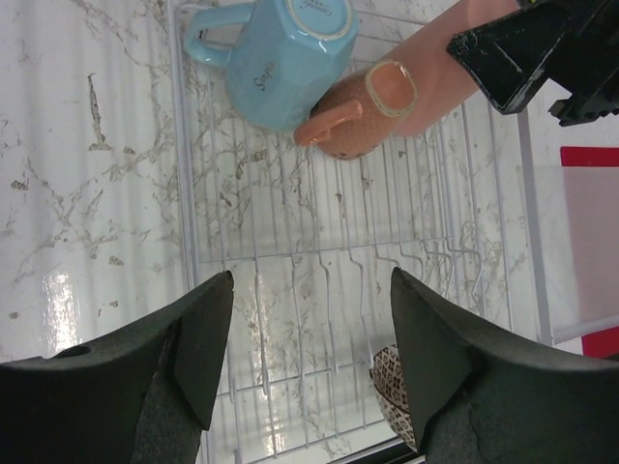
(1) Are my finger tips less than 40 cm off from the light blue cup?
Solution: Yes.
